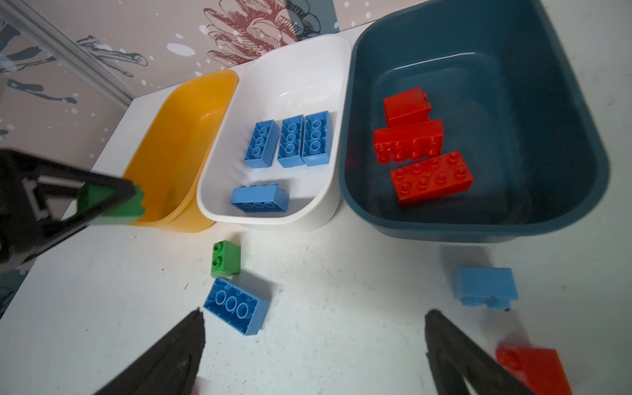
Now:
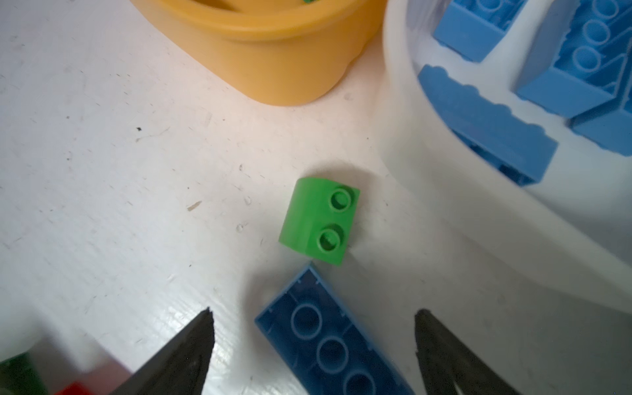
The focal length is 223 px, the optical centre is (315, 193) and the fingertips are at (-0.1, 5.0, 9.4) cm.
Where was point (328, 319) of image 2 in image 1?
[228, 292]
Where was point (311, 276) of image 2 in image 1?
[218, 280]
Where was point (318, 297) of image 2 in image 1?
[223, 286]
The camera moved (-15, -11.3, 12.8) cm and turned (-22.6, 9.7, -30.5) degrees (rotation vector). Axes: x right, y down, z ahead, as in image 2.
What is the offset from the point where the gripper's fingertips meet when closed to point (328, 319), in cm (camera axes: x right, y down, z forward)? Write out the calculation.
Match in image 1: (228, 292)
Lens distortion: small
With the camera's turn undone = (228, 292) rotated by (22.6, -9.7, 30.5) degrees = (170, 138)
Shift in y = 138 - 319 = -181 px
Pixels from centre = 138 - 193 = -55 px
Depth = (focal length × move down - pixels from centre × move ahead) / shift = (223 × (-11.3) - (-55) × 12.8) / (-181) = (-2519.9 - (-704)) / (-181) = -1815.9 / (-181) = 10.0 cm
Right of the camera ≈ 0.6 cm
Down from the camera ≈ 5.2 cm
Offset = (right, down, depth) - fingertips = (0.6, 5.2, 10.0) - (-0.1, 5.0, 9.4) = (0.7, 0.2, 0.6) cm
Between the fingers? yes
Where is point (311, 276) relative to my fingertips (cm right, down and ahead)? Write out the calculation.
Match in image 1: (218, 280)
Lens distortion: small
With the camera's turn undone = (218, 280) rotated by (22.6, -9.7, 30.5) degrees = (163, 121)
Shift in y = 121 - 276 = -155 px
Pixels from centre = 121 - 193 = -72 px
Depth = (focal length × move down - pixels from centre × move ahead) / shift = (223 × (-11.3) - (-72) × 12.8) / (-155) = (-2519.9 - (-921.6)) / (-155) = -1598.3 / (-155) = 10.3 cm
Right of the camera ≈ -0.2 cm
Down from the camera ≈ 3.6 cm
Offset = (right, down, depth) - fingertips = (-0.2, 3.6, 10.3) - (-0.1, 5.0, 9.4) = (-0.1, -1.4, 0.9) cm
Between the fingers? maybe
